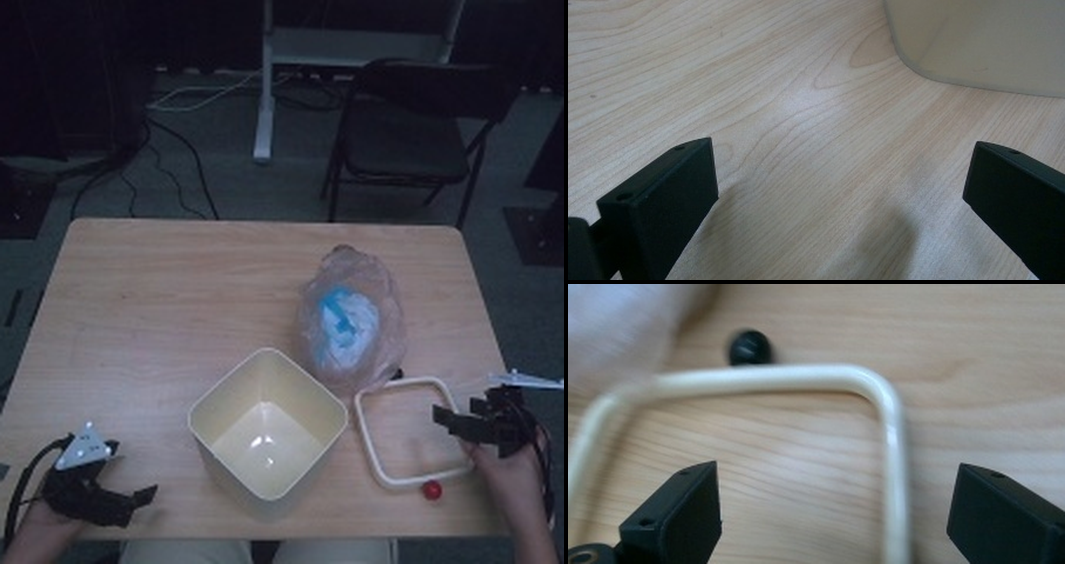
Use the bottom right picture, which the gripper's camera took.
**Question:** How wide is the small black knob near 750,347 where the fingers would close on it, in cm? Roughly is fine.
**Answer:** 2 centimetres.

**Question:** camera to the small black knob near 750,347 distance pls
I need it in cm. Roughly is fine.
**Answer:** 17 centimetres.

